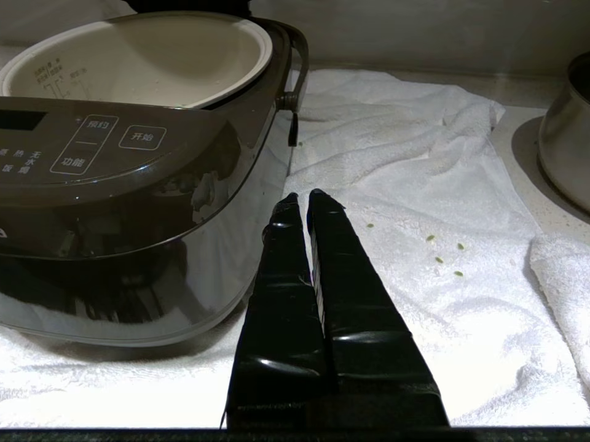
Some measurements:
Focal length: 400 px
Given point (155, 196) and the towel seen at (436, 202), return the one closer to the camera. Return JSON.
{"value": "point (155, 196)"}

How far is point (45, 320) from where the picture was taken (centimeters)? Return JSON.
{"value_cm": 25.1}

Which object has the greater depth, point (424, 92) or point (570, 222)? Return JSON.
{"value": "point (424, 92)"}

